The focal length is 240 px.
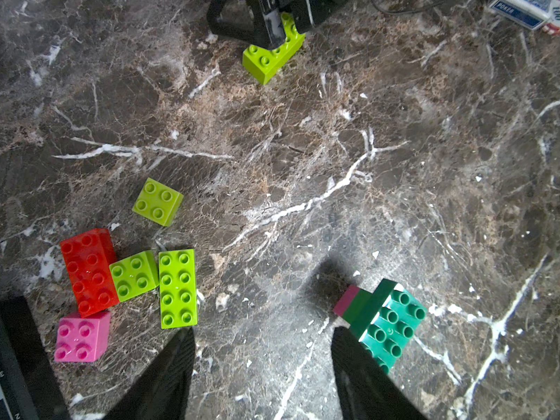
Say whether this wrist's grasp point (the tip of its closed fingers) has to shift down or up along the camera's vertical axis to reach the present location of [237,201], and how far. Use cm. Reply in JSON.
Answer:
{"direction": "up", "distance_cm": 5.6}

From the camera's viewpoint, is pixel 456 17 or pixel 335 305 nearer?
pixel 335 305

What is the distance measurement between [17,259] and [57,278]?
38 mm

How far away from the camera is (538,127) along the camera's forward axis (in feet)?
1.022

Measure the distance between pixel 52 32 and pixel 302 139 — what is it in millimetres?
274

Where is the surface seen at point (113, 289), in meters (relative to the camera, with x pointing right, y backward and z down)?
(-0.142, -0.190, 0.064)

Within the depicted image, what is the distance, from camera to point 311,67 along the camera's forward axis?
26.3cm

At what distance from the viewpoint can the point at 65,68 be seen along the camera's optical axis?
213 mm

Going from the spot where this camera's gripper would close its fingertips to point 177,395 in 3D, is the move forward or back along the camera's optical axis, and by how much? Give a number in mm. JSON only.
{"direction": "back", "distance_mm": 17}

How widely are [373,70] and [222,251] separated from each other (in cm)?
25.4

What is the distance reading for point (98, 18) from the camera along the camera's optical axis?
8.77 inches

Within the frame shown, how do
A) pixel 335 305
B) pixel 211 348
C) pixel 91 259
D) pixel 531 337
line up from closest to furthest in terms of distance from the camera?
pixel 91 259 → pixel 211 348 → pixel 335 305 → pixel 531 337

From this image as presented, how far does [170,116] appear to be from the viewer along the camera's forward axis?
0.751ft

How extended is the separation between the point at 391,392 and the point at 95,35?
0.342 metres

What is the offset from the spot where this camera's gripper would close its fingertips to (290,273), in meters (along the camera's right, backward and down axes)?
(0.018, -0.143, 0.011)

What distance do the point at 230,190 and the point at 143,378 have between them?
0.593 ft

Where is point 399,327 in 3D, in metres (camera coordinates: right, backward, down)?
(0.090, -0.191, 0.084)

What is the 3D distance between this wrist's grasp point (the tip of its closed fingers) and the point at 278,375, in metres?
0.165

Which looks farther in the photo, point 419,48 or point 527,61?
point 527,61

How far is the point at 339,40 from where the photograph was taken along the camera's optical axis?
273 millimetres

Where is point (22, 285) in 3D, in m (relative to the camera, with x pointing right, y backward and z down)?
(-0.231, -0.192, 0.064)

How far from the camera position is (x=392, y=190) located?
268 millimetres

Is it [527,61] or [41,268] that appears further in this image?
[527,61]

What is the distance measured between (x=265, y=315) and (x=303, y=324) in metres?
0.039

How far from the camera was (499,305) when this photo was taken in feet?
0.915

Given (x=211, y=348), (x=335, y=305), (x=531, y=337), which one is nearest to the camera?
(x=211, y=348)

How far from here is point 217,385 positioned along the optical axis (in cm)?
21.7
